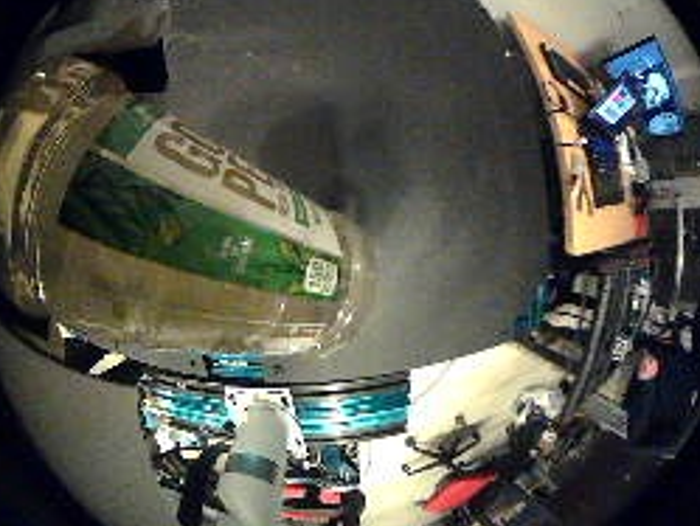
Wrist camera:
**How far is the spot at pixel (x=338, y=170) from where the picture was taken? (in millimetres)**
270 millimetres

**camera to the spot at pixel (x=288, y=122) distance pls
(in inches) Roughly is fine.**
10 inches

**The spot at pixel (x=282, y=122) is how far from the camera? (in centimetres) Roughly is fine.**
25 centimetres

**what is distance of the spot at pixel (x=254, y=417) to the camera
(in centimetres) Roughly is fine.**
36 centimetres

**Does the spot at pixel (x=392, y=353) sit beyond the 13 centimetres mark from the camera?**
yes

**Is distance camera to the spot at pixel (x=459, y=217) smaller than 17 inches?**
yes

